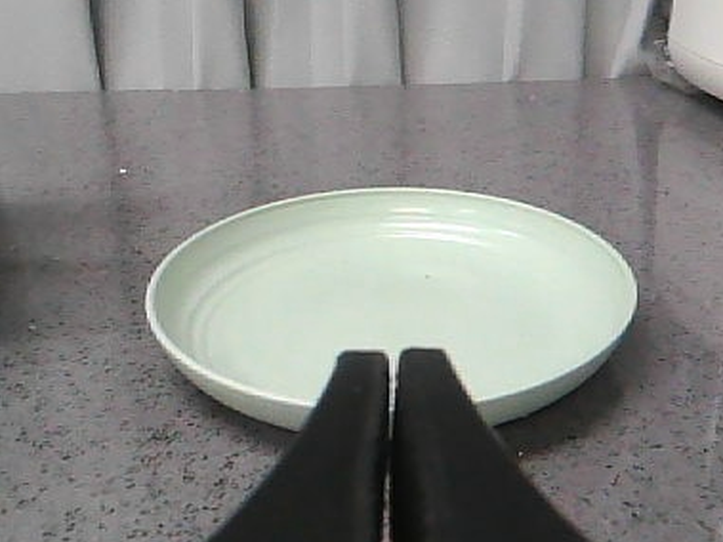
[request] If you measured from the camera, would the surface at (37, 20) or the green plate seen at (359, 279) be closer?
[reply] the green plate seen at (359, 279)
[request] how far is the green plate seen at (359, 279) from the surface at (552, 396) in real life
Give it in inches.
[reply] 5.2 inches
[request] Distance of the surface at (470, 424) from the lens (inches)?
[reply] 3.8 inches
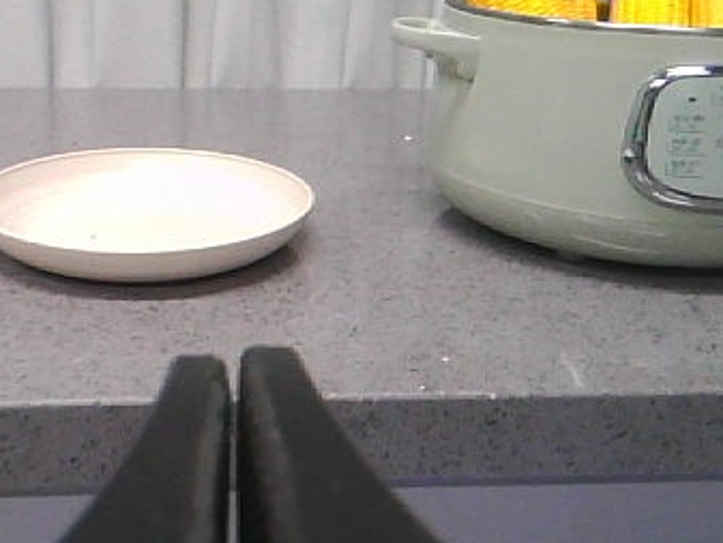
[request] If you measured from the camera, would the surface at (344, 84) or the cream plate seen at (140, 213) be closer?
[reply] the cream plate seen at (140, 213)
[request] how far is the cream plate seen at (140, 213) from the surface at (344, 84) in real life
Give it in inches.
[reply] 18.2 inches
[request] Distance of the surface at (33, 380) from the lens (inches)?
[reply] 17.3 inches
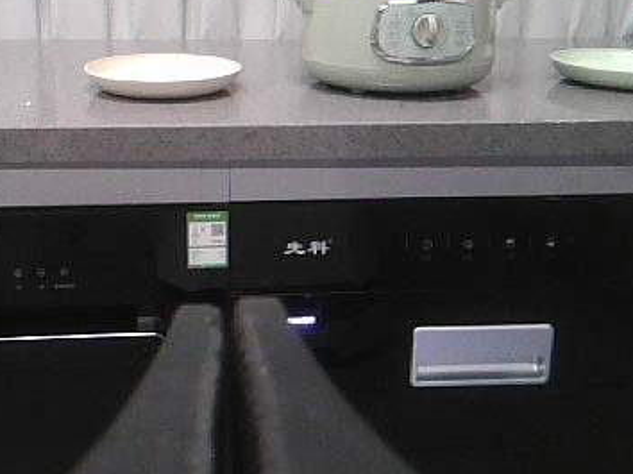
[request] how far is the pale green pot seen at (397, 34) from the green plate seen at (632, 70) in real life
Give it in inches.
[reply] 12.0 inches
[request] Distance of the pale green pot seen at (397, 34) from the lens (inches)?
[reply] 39.1 inches
